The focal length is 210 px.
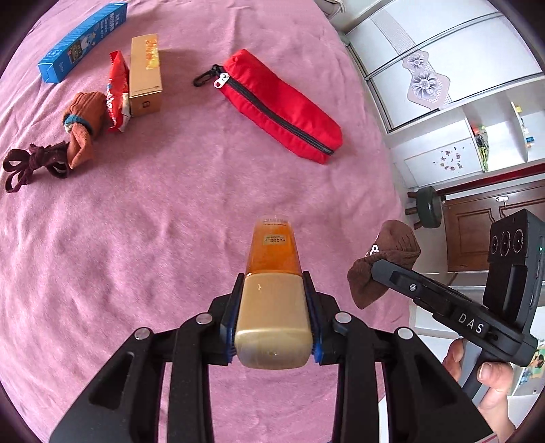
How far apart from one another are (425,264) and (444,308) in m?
1.989

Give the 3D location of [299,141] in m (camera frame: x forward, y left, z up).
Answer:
(0.246, -0.032, 0.107)

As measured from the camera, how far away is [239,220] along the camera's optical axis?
21.5 cm

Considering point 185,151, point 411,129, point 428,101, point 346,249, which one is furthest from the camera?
point 411,129

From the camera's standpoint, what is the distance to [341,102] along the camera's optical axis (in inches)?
13.28

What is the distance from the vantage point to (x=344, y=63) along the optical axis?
0.385 meters

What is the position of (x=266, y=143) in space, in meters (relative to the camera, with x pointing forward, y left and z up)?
(0.243, 0.008, 0.103)

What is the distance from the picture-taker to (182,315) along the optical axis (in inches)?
6.84

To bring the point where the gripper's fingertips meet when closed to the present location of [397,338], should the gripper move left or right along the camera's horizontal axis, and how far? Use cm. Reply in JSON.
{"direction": "right", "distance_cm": 4.7}

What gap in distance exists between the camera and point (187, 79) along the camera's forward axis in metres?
0.202

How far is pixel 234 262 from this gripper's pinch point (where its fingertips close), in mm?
85

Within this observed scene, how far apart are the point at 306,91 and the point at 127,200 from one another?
30.7cm

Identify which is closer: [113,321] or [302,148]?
[113,321]

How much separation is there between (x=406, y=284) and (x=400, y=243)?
0.037 meters

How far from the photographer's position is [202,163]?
20.4cm

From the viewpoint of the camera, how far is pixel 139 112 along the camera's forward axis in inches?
6.63

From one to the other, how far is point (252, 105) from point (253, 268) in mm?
198

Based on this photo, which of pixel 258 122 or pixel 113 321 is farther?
pixel 258 122

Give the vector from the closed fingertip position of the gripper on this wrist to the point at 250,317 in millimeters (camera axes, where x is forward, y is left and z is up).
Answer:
(-57, 8, 2)

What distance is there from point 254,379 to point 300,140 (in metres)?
0.293

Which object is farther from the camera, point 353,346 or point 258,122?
point 258,122

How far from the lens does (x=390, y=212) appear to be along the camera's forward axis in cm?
36.5

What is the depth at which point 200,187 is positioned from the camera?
0.201m

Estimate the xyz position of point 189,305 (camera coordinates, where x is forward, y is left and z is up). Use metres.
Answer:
(0.178, 0.079, -0.073)

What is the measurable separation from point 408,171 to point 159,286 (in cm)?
179.0

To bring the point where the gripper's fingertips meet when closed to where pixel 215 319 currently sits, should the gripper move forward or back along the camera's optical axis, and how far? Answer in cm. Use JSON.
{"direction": "back", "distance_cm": 5.5}

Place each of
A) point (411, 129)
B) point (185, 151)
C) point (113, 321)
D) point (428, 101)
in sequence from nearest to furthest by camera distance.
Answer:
point (113, 321)
point (185, 151)
point (428, 101)
point (411, 129)
